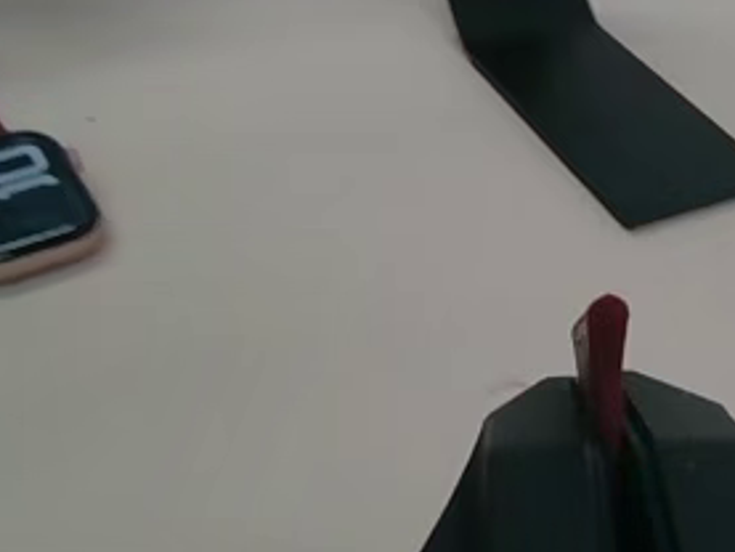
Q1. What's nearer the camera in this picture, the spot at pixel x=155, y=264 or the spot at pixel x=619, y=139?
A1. the spot at pixel x=155, y=264

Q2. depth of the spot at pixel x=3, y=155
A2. 10.2 in

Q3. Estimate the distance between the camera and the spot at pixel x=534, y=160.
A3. 11.7 in

